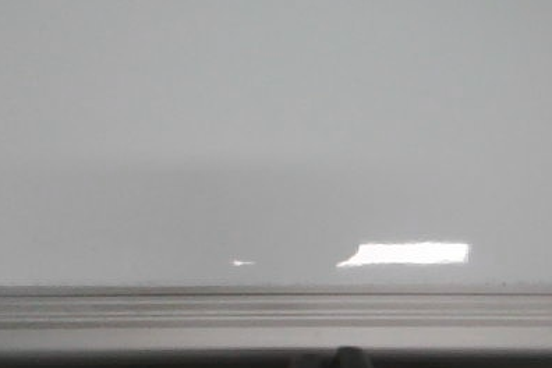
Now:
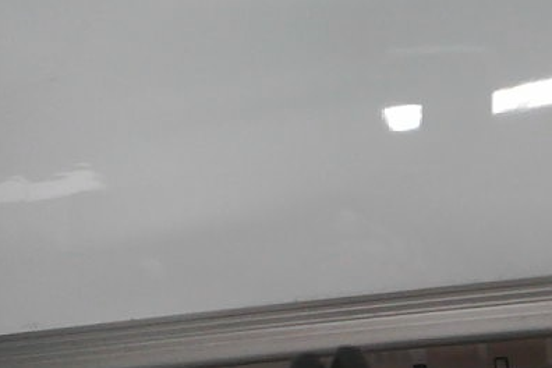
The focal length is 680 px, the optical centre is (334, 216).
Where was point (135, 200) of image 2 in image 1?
out of view
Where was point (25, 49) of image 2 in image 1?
out of view
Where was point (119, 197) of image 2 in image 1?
out of view
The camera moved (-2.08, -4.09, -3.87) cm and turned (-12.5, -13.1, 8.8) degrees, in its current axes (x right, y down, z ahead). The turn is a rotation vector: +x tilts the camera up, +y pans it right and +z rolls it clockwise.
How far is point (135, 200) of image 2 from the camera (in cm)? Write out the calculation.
In image 1: out of view, so can't triangulate
Estimated depth ≈ 24.1 cm
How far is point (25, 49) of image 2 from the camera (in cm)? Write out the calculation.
In image 1: out of view, so can't triangulate
Estimated depth ≈ 23.5 cm
